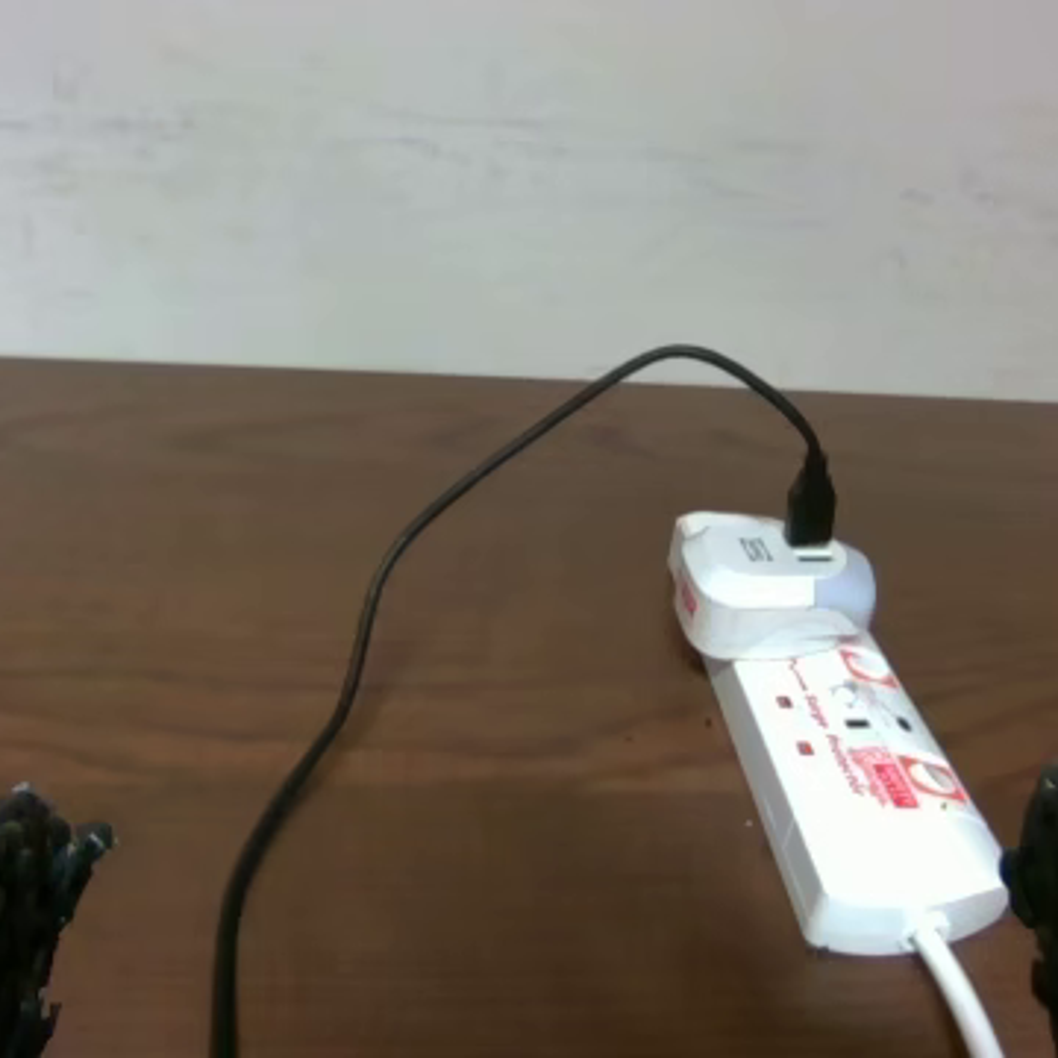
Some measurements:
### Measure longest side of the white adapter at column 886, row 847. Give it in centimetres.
About 15.2 cm, I think.

